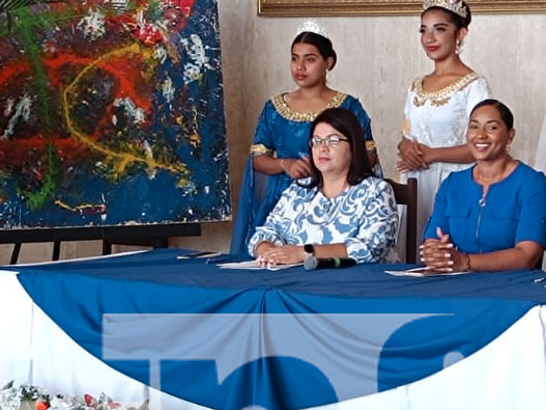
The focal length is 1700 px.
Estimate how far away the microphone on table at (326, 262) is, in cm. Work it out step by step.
Edge pixels: (304, 260), (355, 265)
True span ~ 17.3 cm
Span in the image = sqrt((355 - 304)**2 + (265 - 260)**2) = 51 px
Distance from the camera = focal length * true span / span in the image = 1700 * 17.3 / 51 = 576.7 cm
